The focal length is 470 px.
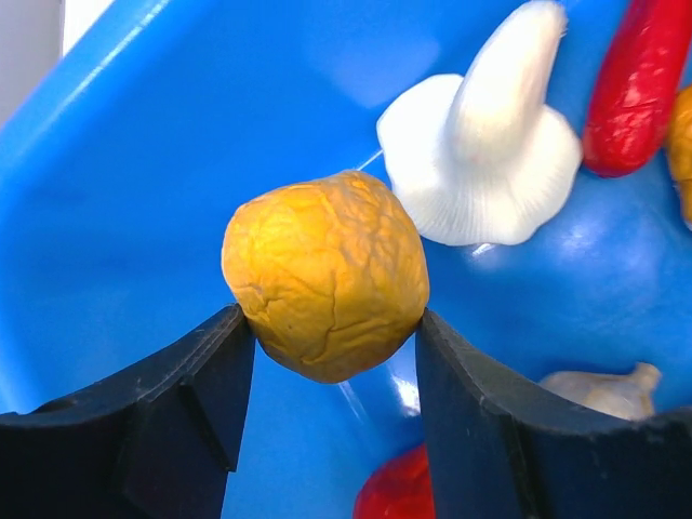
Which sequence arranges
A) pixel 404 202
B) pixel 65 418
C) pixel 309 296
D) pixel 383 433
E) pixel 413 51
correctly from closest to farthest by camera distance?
1. pixel 65 418
2. pixel 309 296
3. pixel 413 51
4. pixel 404 202
5. pixel 383 433

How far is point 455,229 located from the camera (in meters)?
0.196

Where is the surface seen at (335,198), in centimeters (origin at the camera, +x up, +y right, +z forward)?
(1.6, -0.3, 12.0)

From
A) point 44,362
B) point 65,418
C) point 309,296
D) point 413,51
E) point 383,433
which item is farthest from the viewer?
point 383,433

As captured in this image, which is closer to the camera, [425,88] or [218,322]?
[218,322]

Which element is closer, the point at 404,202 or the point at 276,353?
the point at 276,353

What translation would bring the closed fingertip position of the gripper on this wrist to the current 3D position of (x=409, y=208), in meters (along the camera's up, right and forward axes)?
(0.040, 0.031, 0.054)

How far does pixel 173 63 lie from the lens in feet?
0.416

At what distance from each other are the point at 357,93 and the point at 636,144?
10.2 centimetres

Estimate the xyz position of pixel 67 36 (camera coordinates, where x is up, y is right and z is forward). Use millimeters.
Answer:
(135, -168, 282)

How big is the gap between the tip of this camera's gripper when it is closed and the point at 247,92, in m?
0.078

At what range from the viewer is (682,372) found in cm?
18.2

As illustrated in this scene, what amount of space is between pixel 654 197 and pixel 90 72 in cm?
19.8

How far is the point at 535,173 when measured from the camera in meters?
0.182

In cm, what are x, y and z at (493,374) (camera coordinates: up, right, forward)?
(-2.2, 2.8, 9.0)

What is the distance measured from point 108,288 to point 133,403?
0.112 metres

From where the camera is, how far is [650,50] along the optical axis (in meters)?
0.157

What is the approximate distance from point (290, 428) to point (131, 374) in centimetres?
12.4

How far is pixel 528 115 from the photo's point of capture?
17.0cm

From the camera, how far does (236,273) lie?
0.405ft

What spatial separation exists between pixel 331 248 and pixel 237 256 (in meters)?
0.026

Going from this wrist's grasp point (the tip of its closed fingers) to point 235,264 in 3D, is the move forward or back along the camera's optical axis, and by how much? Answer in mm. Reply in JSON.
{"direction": "back", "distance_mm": 26}

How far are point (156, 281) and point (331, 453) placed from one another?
0.360 ft

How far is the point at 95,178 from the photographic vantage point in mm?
147

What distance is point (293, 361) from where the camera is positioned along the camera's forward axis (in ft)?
0.416

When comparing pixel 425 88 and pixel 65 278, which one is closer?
pixel 65 278

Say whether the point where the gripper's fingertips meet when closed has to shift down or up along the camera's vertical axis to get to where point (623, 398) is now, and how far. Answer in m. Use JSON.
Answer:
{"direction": "down", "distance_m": 0.030}
